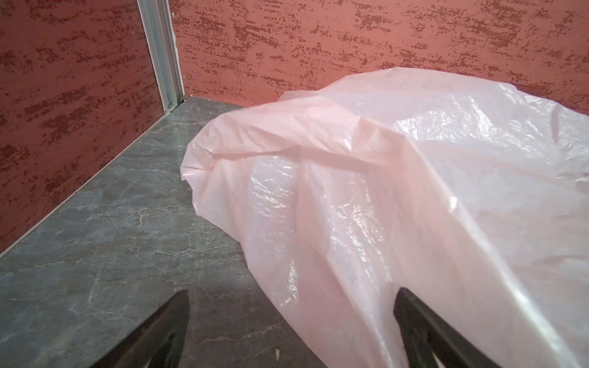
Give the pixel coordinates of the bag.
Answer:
(398, 197)

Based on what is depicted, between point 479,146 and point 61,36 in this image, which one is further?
point 61,36

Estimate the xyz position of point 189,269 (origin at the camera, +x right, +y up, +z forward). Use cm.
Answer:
(-9.3, -7.3, 18.7)

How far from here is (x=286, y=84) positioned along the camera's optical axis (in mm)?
418

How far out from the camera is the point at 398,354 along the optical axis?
0.324 feet

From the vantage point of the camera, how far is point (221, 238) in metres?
0.214

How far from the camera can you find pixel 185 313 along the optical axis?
92mm

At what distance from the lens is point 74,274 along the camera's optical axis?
0.561 feet

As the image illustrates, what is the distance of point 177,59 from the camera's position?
0.406 m

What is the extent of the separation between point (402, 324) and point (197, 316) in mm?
149

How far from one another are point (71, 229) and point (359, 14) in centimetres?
45.7

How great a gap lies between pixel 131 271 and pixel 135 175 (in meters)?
0.122

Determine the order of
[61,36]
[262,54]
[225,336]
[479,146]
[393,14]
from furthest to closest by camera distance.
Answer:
[262,54]
[393,14]
[61,36]
[225,336]
[479,146]

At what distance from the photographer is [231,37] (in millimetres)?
376

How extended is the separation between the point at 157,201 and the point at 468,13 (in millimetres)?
507

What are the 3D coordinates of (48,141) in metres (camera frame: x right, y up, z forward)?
(-0.285, 0.045, 0.241)

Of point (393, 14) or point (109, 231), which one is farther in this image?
point (393, 14)

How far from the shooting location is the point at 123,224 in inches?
8.21
